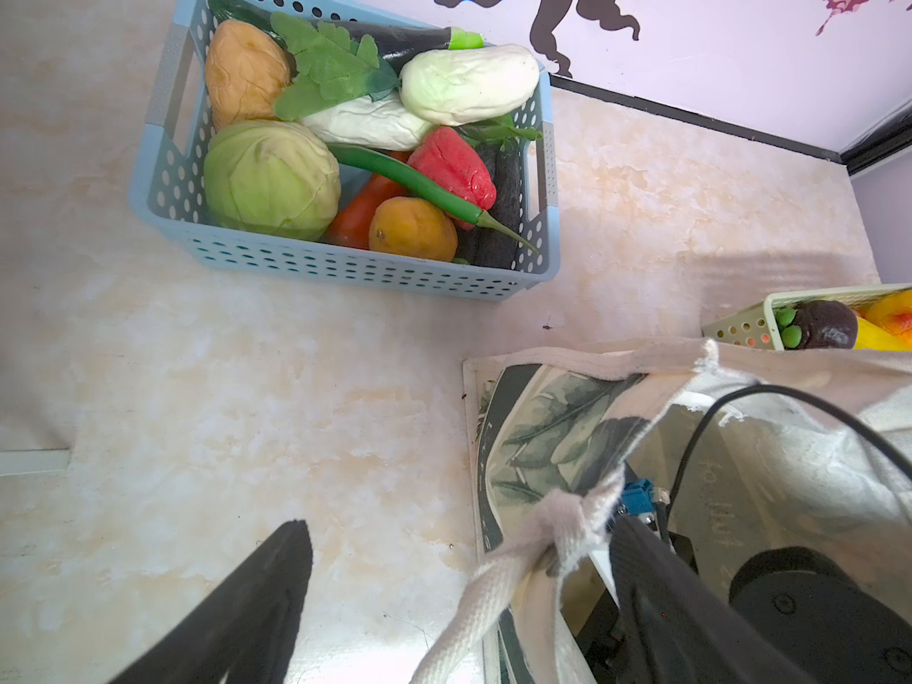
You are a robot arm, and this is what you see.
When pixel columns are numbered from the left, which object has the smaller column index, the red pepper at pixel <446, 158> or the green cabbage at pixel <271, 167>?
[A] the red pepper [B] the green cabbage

B

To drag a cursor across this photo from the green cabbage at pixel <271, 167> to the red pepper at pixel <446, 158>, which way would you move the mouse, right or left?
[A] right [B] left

A

